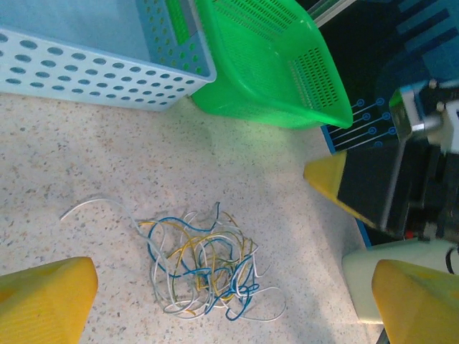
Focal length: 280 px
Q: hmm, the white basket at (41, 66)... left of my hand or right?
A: left
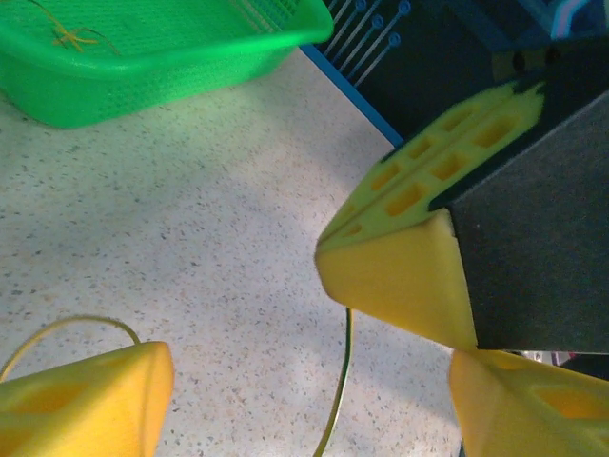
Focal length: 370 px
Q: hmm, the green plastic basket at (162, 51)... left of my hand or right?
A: left
